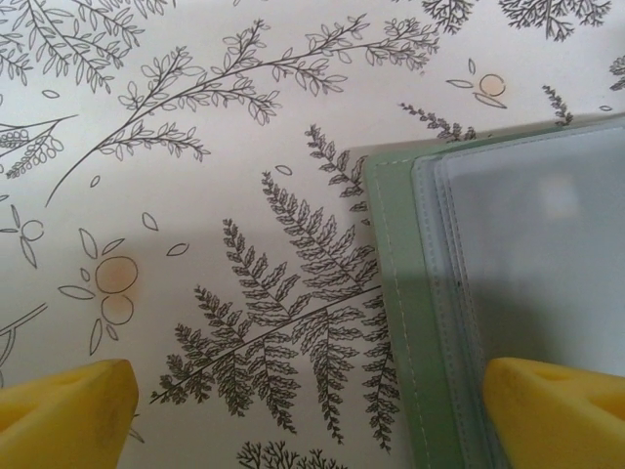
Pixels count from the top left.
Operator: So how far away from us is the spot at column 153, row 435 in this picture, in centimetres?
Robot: The depth is 10.4 cm.
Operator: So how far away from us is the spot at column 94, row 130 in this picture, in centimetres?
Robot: The depth is 11.8 cm.
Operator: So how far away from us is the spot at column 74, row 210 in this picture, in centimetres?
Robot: The depth is 11.5 cm.
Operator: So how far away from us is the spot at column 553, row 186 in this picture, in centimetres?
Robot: The depth is 10.1 cm.
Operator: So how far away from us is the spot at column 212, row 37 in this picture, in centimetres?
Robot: The depth is 12.1 cm.
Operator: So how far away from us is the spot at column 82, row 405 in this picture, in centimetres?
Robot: The depth is 7.1 cm.
